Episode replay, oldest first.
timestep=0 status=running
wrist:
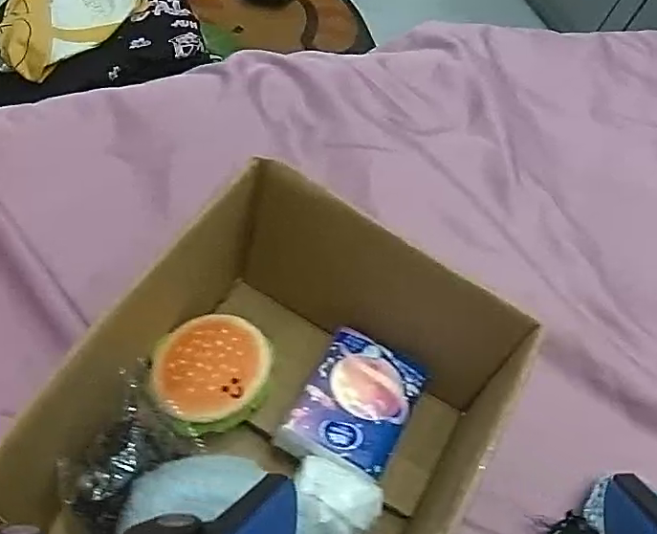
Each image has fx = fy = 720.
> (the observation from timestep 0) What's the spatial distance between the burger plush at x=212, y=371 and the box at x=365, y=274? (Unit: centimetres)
8.6
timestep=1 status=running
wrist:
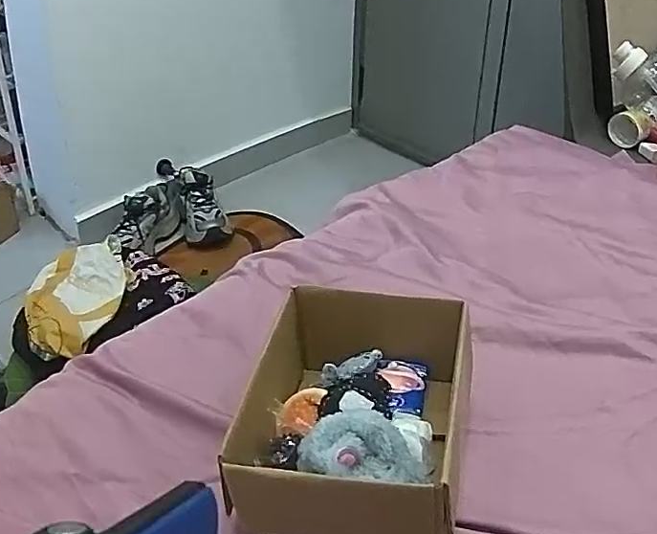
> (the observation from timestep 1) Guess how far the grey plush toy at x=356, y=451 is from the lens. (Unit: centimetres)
47.9
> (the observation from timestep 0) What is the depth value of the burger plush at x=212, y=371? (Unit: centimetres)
31.4
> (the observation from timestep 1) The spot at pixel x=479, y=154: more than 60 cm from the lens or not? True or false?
true
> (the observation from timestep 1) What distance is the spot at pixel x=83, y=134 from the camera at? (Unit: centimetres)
157.3
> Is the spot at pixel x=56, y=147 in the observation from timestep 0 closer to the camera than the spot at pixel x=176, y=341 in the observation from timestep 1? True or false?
true
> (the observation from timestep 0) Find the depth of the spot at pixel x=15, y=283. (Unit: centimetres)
36.1
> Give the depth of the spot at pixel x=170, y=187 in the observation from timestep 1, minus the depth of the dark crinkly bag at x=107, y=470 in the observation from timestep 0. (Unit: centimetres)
139.3
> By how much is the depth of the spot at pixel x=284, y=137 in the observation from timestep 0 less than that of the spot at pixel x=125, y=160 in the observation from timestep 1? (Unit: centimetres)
121.4
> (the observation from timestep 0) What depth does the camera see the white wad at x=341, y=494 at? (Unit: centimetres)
29.5
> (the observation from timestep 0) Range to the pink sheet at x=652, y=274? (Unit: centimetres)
47.3
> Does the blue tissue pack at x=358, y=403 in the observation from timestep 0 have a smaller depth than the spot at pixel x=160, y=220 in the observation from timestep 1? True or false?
true
